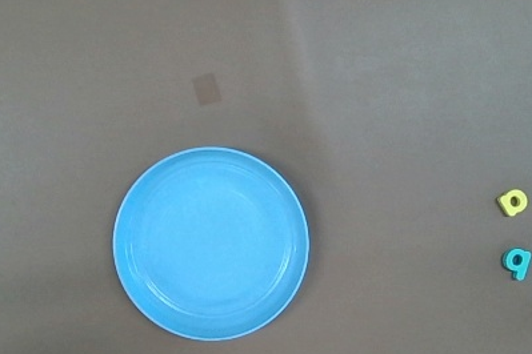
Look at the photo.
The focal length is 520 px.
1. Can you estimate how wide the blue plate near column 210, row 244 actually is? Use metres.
0.20 m
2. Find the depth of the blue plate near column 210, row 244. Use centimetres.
54 cm
